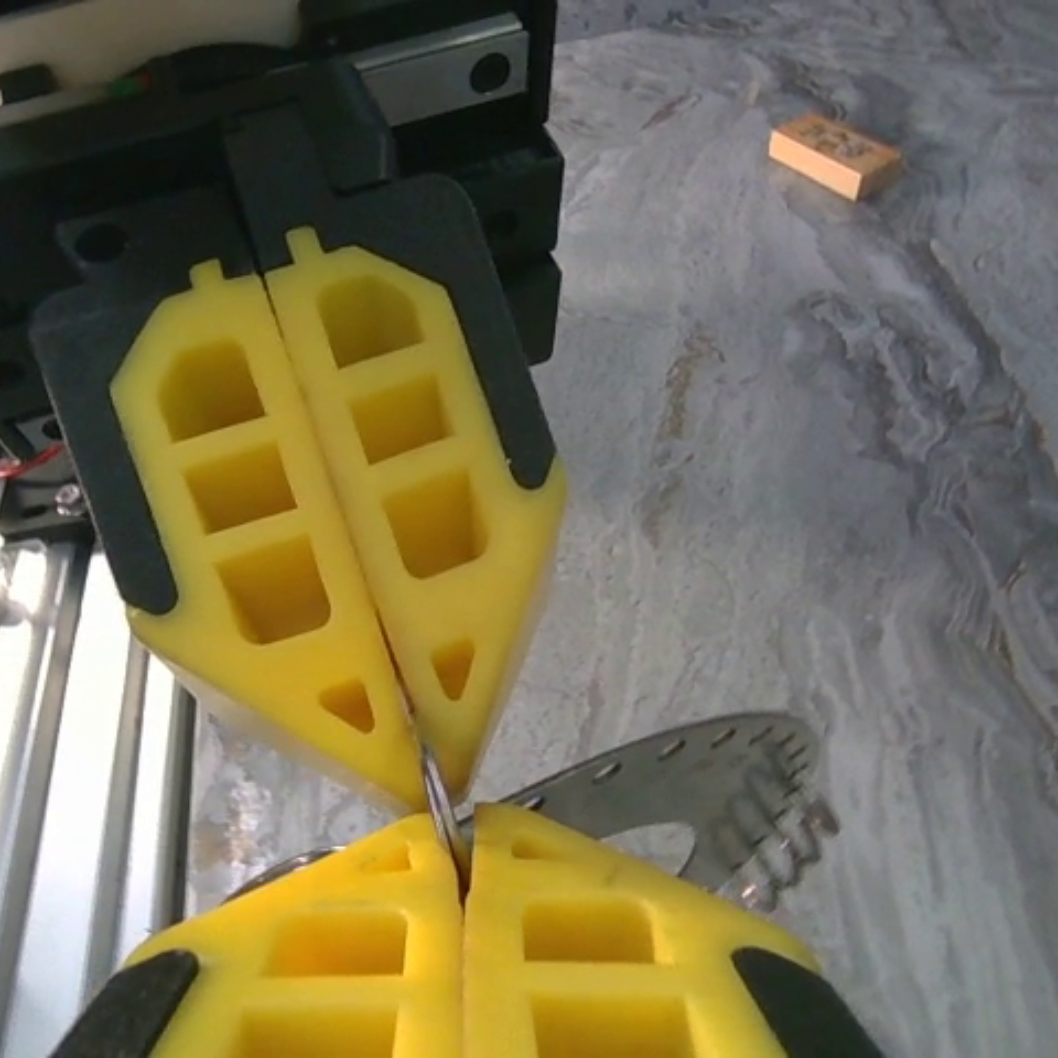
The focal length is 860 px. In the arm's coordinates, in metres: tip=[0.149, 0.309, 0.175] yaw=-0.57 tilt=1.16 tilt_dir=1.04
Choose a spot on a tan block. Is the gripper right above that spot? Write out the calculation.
Tan block: pixel (821, 148)
Going straight down, the gripper lands: below the image
Gap right in the image ≈ 0.175 m
Gap up in the image ≈ 0.389 m
Image right, in the arm's axes = (cos(yaw), sin(yaw)) = (cos(-0.57), sin(-0.57)) = (0.842, -0.540)
Image up, in the arm's axes = (-sin(yaw), cos(yaw)) = (0.540, 0.842)
Move = gap right * image right + gap up * image up = 0.175 * (0.842, -0.540) + 0.389 * (0.540, 0.842) = (0.357, 0.233) m
New position = tip + move = (0.149, 0.309) + (0.357, 0.233) = (0.506, 0.542) m
Length of the move = sqrt(0.357^2 + 0.233^2) = 0.426 m
Lined up (within 0.02 m)? 0.426 >= 0.02, so no
